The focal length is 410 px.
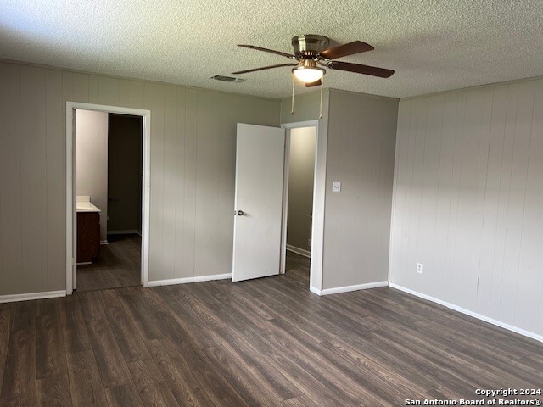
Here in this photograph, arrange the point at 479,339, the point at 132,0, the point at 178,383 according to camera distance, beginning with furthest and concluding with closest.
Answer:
the point at 479,339 → the point at 178,383 → the point at 132,0

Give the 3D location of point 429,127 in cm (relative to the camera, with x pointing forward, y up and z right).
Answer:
(470, 86, 180)

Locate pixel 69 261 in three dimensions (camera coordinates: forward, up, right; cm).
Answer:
(436, -61, -213)

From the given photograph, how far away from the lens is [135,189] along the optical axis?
846 centimetres

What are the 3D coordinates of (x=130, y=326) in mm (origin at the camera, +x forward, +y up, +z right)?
(3670, -1086, -1252)

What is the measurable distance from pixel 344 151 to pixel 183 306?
246 centimetres

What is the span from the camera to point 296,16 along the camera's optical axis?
2.47 meters

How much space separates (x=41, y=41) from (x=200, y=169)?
221 cm

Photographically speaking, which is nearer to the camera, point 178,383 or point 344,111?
point 178,383

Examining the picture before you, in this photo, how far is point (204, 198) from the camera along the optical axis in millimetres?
5090

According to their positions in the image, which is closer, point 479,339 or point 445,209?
point 479,339

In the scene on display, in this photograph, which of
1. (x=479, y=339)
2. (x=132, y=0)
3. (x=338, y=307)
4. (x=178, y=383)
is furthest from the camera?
(x=338, y=307)

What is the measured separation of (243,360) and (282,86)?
2955 millimetres

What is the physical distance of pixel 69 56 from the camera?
3648 mm

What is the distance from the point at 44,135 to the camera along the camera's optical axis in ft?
13.6

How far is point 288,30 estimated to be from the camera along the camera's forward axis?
8.96ft

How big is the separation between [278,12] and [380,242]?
3.45 metres

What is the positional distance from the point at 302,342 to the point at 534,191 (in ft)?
8.19

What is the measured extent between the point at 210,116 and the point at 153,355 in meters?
2.91

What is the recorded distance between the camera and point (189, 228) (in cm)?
503

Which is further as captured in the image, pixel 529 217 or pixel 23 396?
pixel 529 217

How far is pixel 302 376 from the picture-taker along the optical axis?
9.60 feet

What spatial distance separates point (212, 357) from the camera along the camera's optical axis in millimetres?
3146
